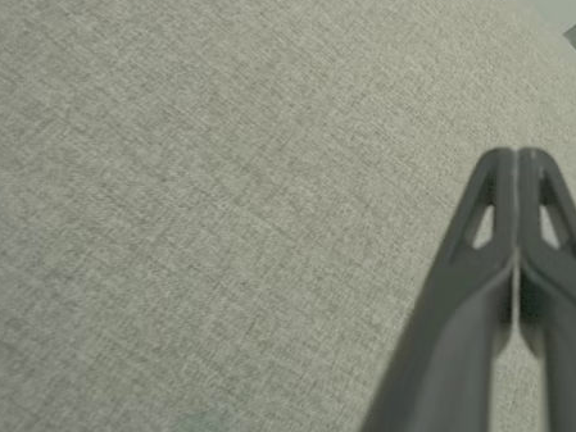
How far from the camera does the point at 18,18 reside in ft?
0.651

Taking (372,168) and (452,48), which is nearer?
(372,168)

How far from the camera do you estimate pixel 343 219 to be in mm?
221

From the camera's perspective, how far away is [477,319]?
0.231 ft

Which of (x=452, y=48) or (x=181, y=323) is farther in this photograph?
(x=452, y=48)

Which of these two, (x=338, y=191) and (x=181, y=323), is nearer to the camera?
(x=181, y=323)

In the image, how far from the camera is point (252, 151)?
8.47 inches

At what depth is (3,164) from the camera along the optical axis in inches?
7.12

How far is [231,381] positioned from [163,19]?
0.383 feet

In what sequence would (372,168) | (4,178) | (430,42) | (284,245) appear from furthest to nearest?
(430,42)
(372,168)
(284,245)
(4,178)

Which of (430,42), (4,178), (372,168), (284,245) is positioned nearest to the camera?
(4,178)

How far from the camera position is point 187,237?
0.194 metres

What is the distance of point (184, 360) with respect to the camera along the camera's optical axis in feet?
0.595

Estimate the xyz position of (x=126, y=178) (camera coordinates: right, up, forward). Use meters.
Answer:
(-0.042, 0.011, 0.193)

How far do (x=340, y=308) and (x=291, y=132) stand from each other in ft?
0.207

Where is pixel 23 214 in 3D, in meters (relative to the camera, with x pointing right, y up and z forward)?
(-0.061, 0.001, 0.178)

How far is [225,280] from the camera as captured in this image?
0.636ft

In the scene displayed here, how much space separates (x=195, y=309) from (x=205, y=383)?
1.9 centimetres

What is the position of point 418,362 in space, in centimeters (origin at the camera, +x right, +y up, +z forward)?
(1.3, -1.5, 6.6)

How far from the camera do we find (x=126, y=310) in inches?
7.10

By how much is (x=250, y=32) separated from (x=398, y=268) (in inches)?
3.96

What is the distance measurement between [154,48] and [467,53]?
160mm

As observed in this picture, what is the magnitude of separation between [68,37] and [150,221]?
0.197ft
